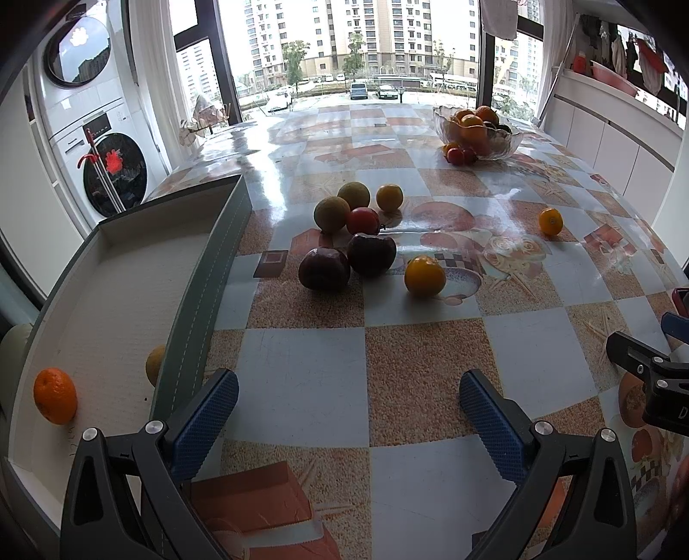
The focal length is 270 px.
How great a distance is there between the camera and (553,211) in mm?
162

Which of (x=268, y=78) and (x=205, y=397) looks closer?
(x=205, y=397)

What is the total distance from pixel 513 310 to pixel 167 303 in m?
0.226

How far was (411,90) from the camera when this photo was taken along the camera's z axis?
7.926ft

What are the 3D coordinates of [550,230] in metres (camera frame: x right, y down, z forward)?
(0.168, -0.053, 0.168)

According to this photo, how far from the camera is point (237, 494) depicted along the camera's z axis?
3.28 inches

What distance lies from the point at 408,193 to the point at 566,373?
0.189 meters

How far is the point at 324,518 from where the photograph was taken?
78mm

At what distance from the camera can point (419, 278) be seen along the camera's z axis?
136mm

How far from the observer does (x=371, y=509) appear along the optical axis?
0.079m

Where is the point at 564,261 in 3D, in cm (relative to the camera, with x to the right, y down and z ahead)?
(16.9, -2.6, 15.5)

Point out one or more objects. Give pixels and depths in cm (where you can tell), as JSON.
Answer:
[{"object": "grey tray", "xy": [215, 254], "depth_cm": 15.2}, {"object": "yellow fruit", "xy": [156, 365]}, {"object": "red fruit", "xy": [362, 220], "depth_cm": 16.9}]

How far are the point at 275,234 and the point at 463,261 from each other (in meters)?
0.137

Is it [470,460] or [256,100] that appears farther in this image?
[256,100]

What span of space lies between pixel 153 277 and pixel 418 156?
306 mm

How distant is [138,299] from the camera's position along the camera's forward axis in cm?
16.2

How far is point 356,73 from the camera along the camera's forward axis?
89.60 inches

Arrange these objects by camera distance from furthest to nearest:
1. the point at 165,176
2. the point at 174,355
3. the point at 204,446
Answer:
the point at 165,176
the point at 174,355
the point at 204,446
